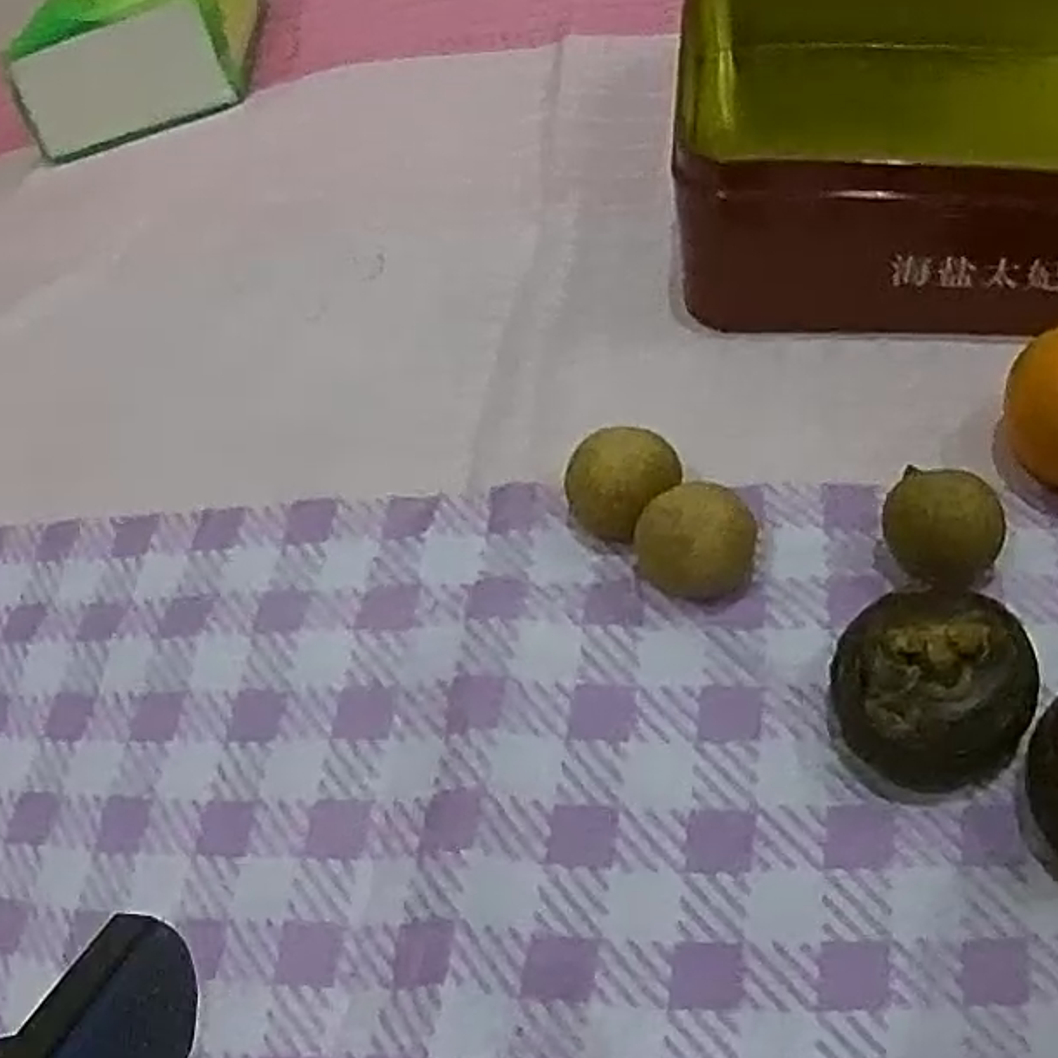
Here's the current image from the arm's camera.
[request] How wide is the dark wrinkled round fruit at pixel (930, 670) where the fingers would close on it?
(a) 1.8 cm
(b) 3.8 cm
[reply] b
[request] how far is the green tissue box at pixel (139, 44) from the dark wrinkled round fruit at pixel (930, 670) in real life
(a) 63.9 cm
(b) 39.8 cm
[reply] b
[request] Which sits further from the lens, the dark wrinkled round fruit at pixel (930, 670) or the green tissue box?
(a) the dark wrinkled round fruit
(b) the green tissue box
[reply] b
